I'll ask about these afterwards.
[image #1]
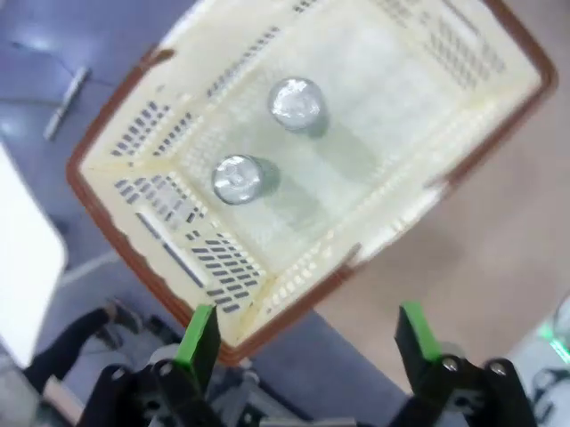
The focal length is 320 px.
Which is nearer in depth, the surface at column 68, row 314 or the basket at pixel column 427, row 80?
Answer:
Going with the basket at pixel column 427, row 80.
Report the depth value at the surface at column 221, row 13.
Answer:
The surface at column 221, row 13 sits about 9.6 in away.
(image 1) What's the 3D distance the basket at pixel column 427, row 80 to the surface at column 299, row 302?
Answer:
They're about 13.0 in apart.
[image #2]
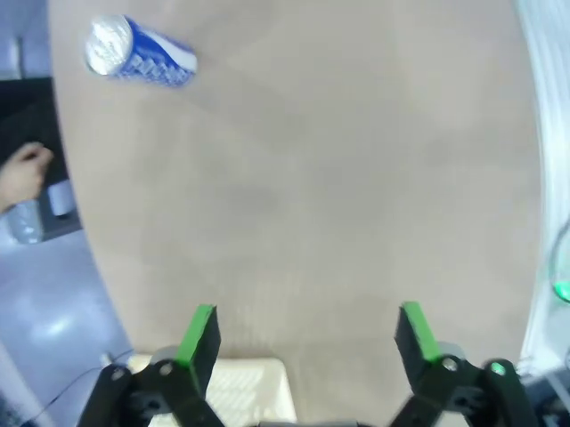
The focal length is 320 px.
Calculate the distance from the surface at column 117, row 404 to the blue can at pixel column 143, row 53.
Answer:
Around 9.6 in.
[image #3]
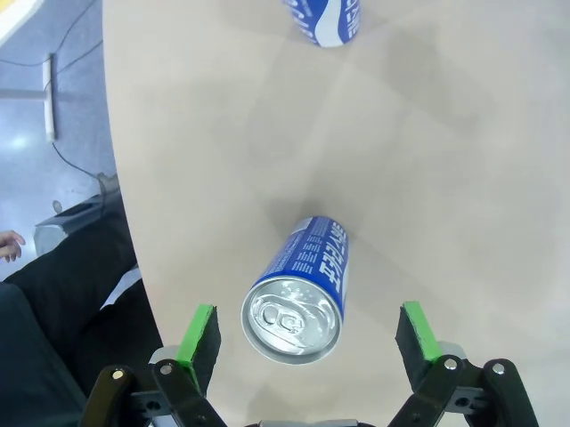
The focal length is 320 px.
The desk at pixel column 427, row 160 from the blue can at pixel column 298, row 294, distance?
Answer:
Somewhere around 6.4 in.
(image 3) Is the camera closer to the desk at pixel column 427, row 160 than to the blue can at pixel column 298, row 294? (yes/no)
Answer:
No.
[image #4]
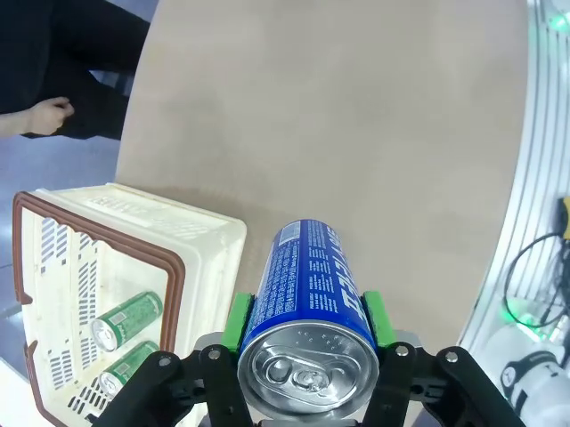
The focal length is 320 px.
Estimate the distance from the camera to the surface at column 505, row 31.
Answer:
It's roughly 13.5 in from the lens.
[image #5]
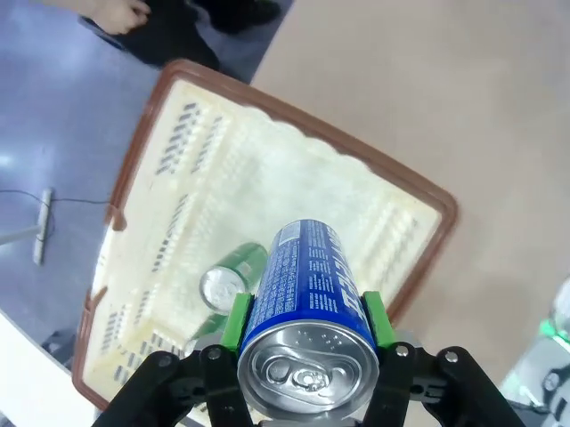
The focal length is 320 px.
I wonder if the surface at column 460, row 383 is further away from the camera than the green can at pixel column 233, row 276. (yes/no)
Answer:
No.
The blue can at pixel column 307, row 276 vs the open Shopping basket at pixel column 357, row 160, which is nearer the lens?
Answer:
That would be the blue can.
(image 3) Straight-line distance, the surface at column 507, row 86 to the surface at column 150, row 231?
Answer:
They're about 14.3 in apart.
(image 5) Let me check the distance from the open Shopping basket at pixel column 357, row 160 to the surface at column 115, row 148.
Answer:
Around 58.2 in, point to point.
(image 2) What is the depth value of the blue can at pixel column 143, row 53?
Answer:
It's 8.6 in away.
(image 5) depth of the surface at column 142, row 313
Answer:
Looks like 17.1 in.
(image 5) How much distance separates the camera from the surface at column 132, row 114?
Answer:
53.0 in or so.
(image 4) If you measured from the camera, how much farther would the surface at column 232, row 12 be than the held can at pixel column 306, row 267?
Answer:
Close to 10.7 in.
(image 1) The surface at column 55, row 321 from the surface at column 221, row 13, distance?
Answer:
~90.3 in
